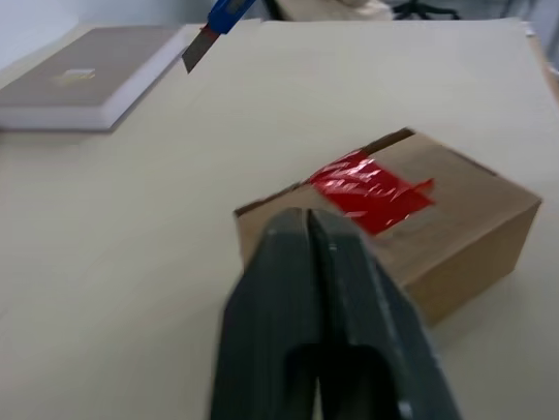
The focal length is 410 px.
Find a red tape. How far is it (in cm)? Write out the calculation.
Pixel: (376, 199)
Endpoints: (317, 172), (415, 211)
Apparent span = √((415 − 317)² + (211 − 172)²) = 105 px
True span ≈ 6.2 cm
Distance from the camera = focal length × true span / apparent span = 410 × 6.2 / 105 = 24.2 cm
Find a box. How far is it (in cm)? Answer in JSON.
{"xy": [461, 243], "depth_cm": 19.4}
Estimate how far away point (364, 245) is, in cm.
7.1
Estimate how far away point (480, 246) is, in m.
0.200
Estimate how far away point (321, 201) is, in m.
0.228
